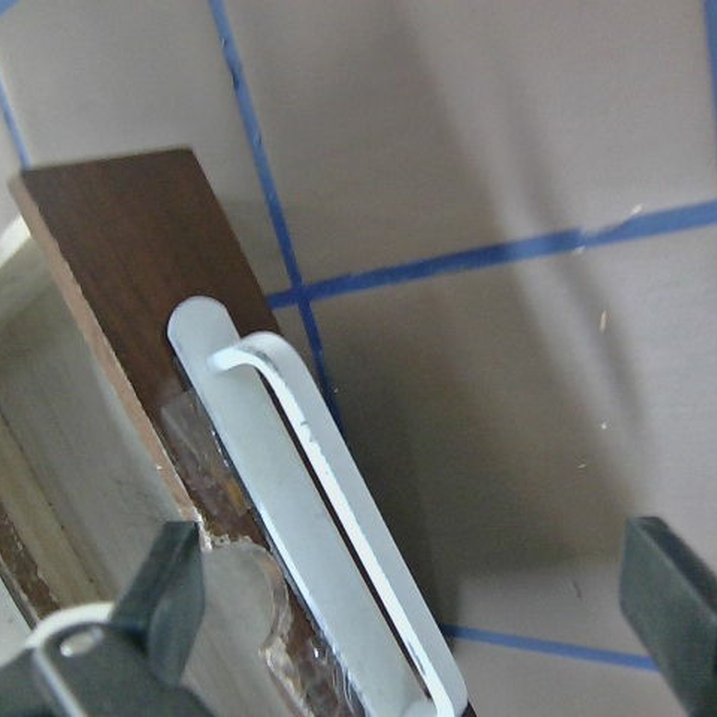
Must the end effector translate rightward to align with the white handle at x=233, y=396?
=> no
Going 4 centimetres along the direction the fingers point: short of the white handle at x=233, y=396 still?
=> yes
